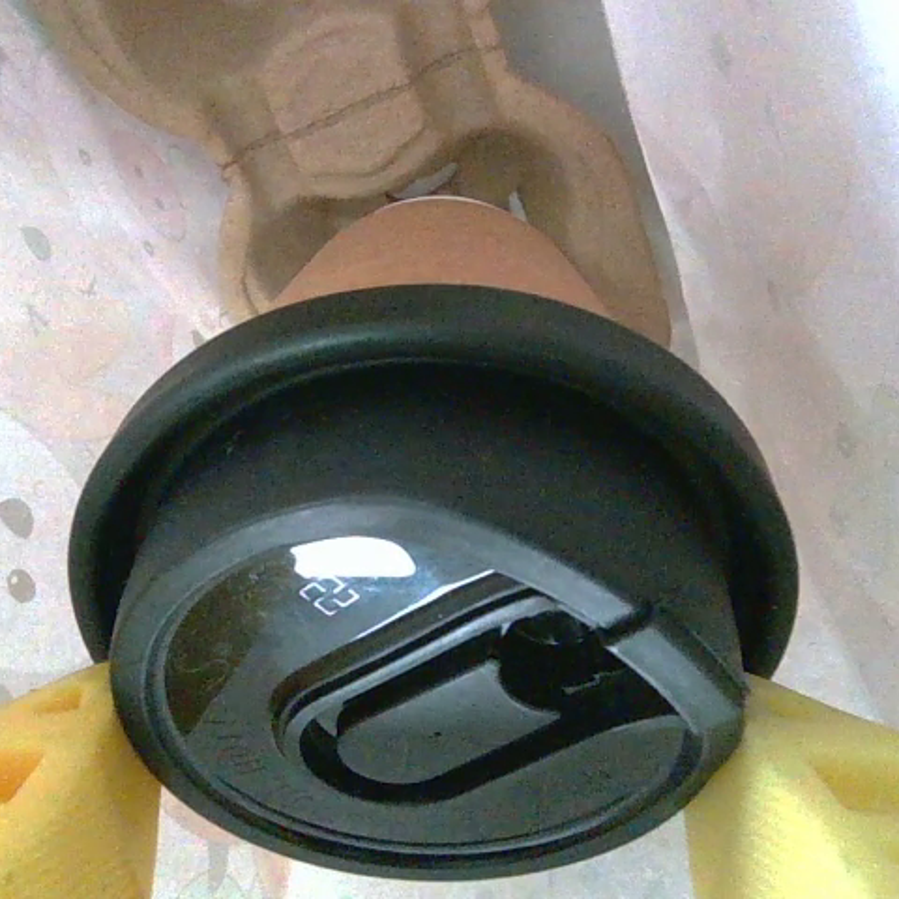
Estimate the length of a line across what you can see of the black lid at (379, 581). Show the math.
Actual span ≈ 9.1 cm
Opposite edges: (72, 581), (793, 581)
Apparent span = 793 - 72 = 721 px
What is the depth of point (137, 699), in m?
0.08
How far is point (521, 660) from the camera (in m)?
0.08
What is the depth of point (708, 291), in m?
0.22
